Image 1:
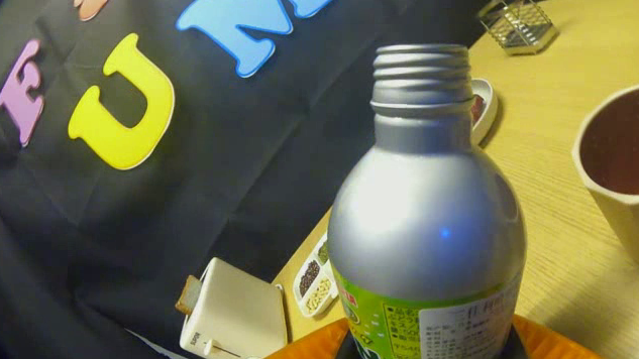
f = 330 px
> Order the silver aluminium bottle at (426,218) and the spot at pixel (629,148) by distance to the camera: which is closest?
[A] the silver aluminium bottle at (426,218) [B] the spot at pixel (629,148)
A
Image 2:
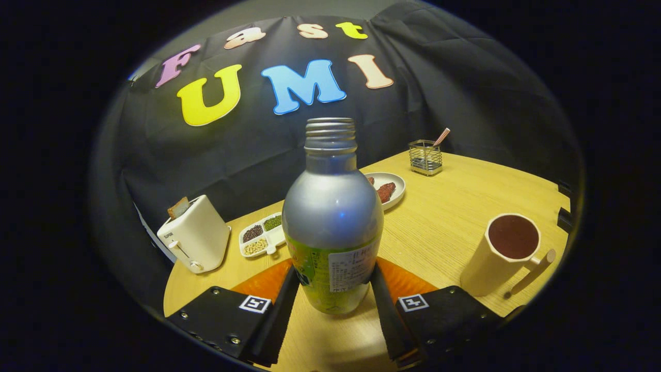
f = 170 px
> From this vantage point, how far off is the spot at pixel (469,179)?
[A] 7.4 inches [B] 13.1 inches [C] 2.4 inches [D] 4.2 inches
B
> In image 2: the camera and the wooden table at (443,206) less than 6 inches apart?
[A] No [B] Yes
A
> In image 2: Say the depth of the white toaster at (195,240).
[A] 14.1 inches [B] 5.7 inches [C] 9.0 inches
C
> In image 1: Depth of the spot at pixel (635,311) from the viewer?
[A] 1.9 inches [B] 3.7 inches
B
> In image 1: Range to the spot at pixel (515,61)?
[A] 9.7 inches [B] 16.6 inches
B
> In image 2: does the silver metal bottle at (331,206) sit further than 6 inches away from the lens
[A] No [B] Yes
A
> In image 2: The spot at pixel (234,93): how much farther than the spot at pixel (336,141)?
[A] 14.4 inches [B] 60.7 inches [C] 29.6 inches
A
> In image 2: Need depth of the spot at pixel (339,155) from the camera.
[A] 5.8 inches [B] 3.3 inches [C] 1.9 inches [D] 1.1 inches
B
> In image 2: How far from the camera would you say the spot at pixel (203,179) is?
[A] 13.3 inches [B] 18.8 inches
B
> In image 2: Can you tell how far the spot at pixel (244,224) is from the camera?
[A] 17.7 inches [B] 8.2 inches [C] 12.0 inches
A
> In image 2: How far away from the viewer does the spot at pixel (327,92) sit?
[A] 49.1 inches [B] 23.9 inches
B
